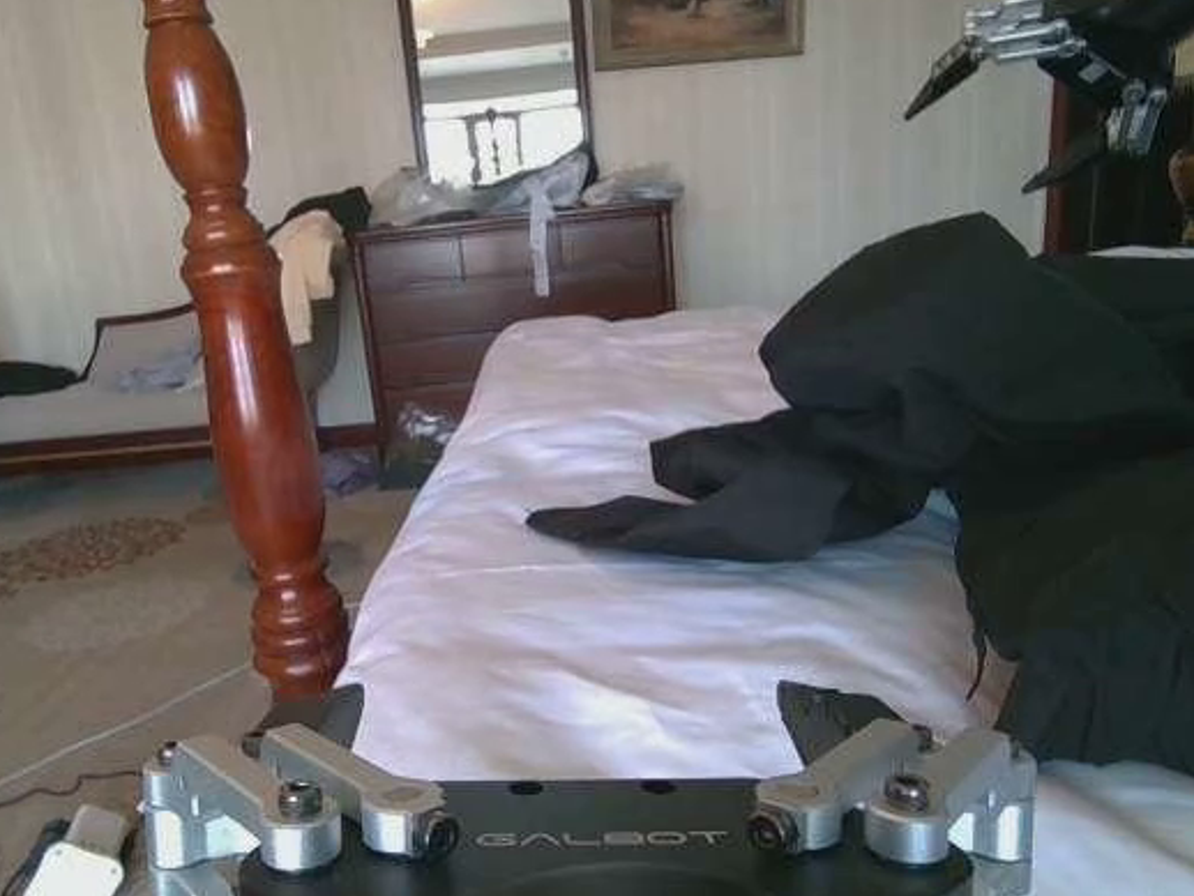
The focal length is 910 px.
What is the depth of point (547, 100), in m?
3.573
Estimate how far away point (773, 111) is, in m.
3.614
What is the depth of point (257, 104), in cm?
363.5
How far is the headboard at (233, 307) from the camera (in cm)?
79.8
